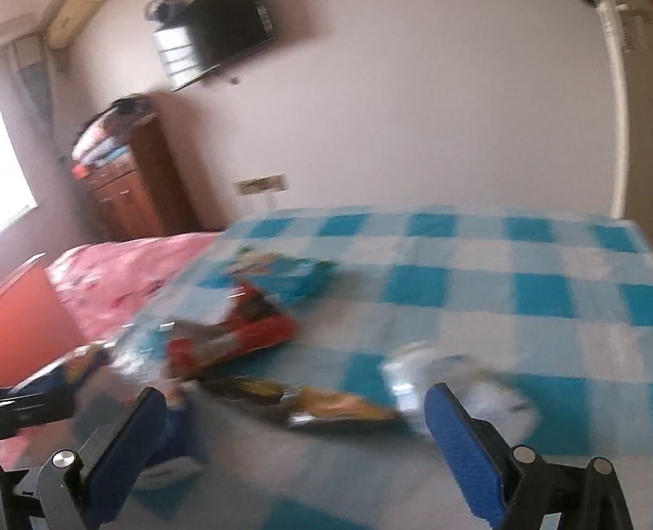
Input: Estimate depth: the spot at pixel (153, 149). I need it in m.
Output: 1.75 m
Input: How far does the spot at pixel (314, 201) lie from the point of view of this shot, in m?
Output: 1.66 m
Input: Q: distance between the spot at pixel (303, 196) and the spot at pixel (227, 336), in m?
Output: 1.49 m
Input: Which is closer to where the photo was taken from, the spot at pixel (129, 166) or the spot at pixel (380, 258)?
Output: the spot at pixel (380, 258)
